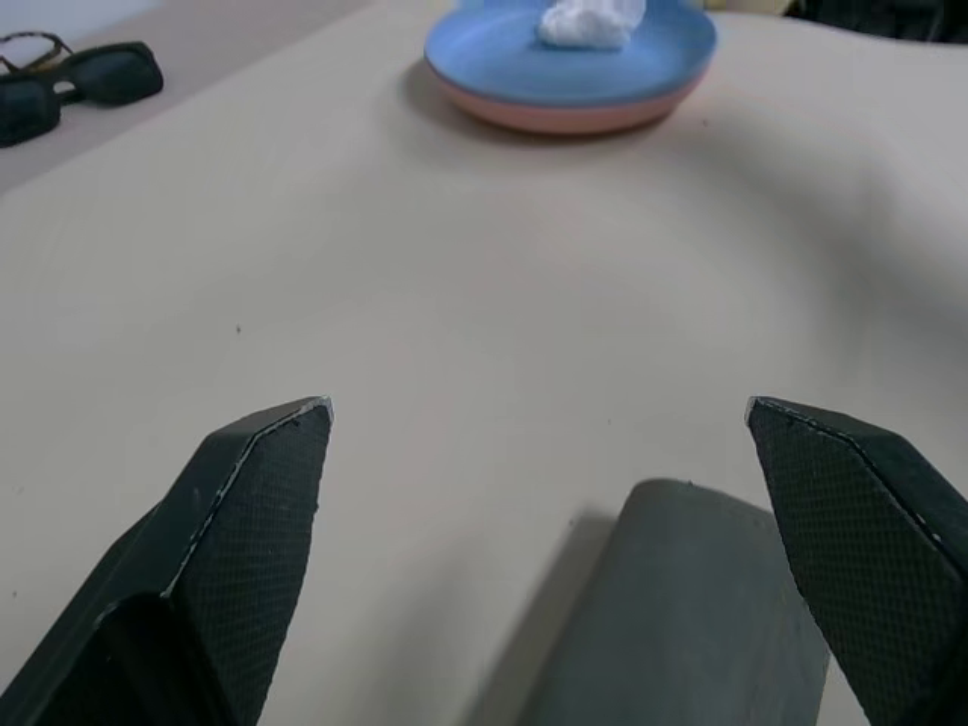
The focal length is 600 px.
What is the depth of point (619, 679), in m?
0.14
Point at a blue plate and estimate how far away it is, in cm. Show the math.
Pixel: (486, 49)
Opposite edges: (425, 53), (711, 53)
Apparent span = 711 − 425 = 286 px
Physical span ≈ 18.4 cm
Depth = focal length × physical span / apparent span = 600 × 18.4 / 286 = 38.6 cm
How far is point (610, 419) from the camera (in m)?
0.22
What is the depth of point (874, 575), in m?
0.07
